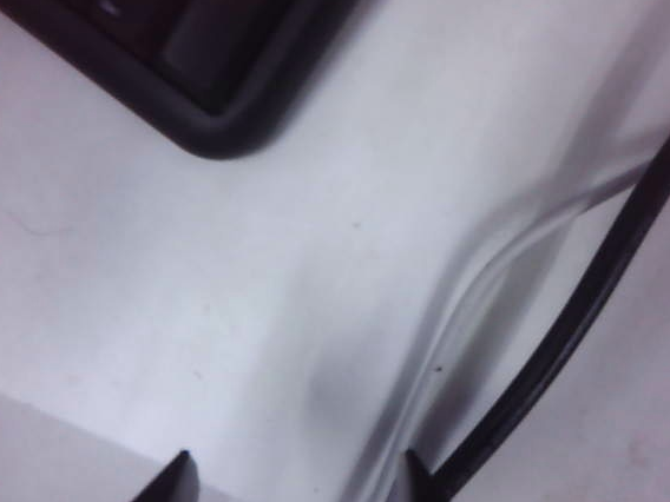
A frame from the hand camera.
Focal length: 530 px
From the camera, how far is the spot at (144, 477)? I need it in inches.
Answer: 5.8 inches
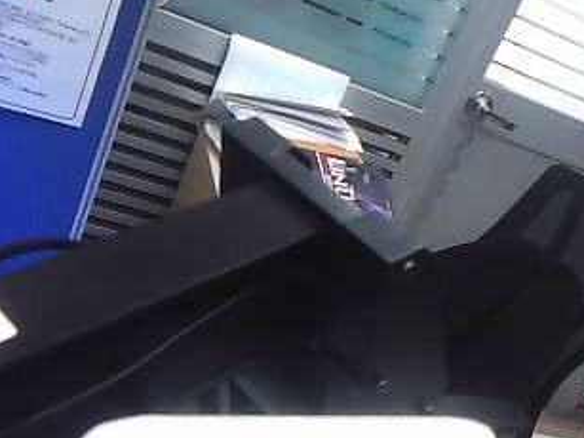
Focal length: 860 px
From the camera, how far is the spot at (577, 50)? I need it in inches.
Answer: 80.5 inches
